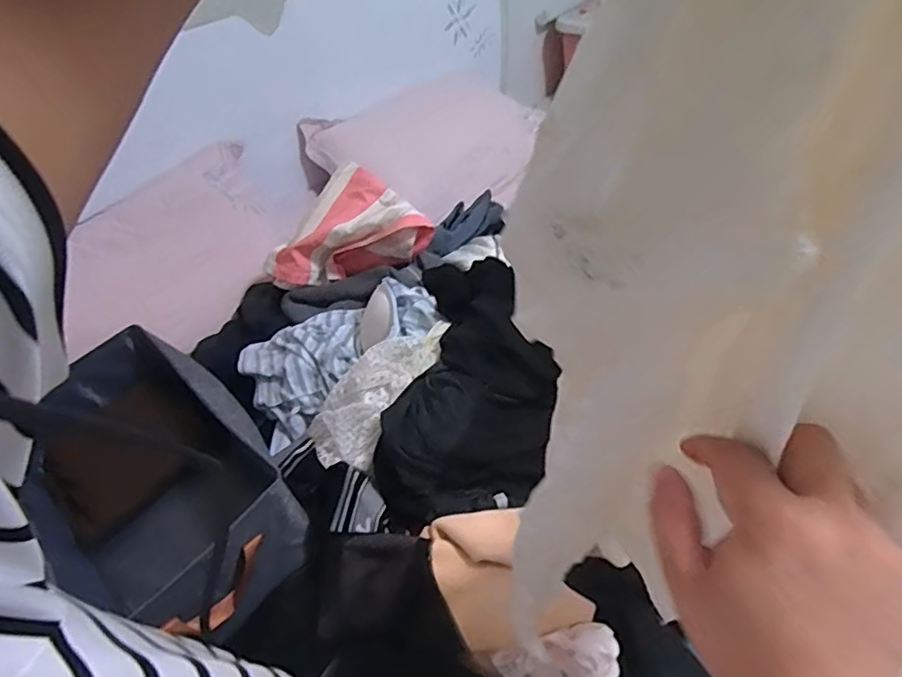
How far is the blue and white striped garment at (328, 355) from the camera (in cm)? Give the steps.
Edge pixels: (252, 407), (439, 313)
Real size ~ 35.1 cm
Apparent size = sqrt((439 - 252)**2 + (407 - 313)**2) = 209 px
Focal length ~ 580 px
Distance = focal length * real size / apparent size = 580 * 35.1 / 209 = 97.4 cm
